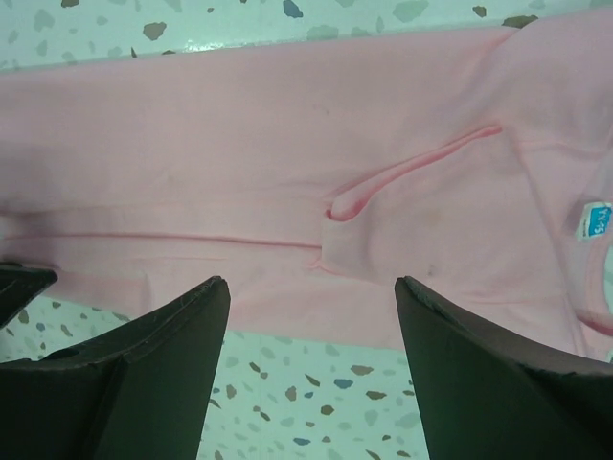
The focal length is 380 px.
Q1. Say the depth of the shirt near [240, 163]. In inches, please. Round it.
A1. 12 inches

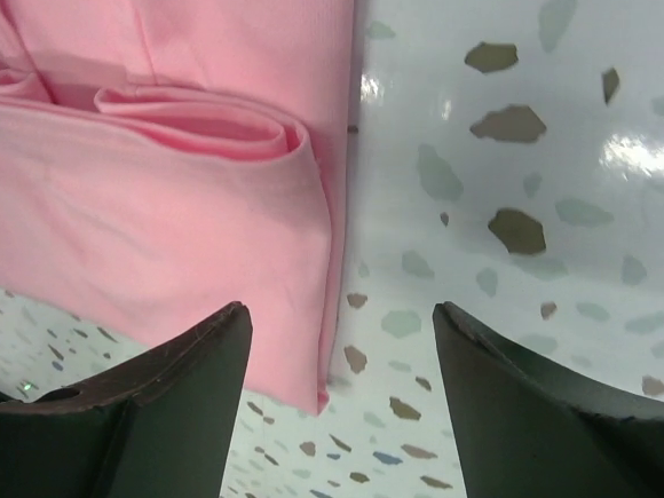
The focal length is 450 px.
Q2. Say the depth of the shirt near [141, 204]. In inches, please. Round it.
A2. 8 inches

